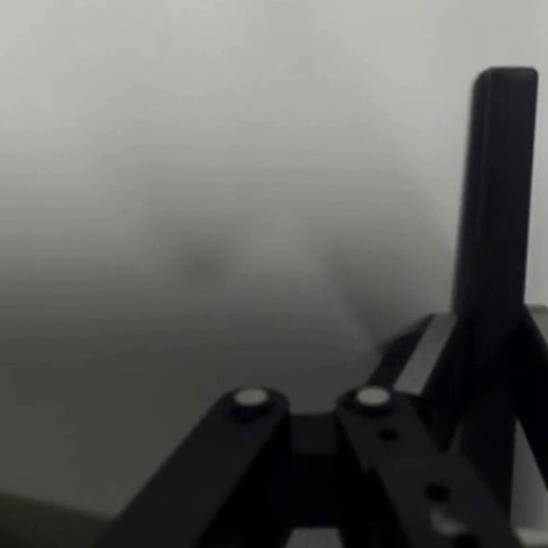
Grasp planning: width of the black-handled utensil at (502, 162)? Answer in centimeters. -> 1.4
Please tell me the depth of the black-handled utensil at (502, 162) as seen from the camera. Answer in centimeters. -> 16.3
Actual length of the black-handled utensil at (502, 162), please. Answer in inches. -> 2.3
